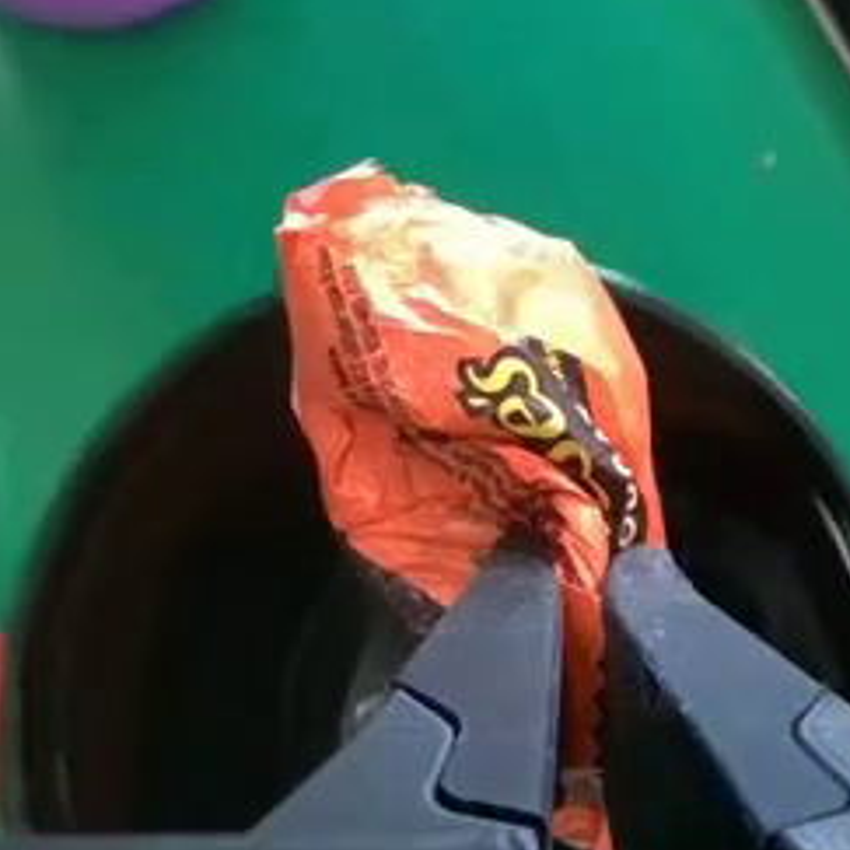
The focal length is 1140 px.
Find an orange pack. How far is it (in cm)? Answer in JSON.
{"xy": [470, 372], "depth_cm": 10.6}
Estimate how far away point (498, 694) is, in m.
0.074
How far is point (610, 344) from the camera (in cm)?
11.4
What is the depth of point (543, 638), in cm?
8.3
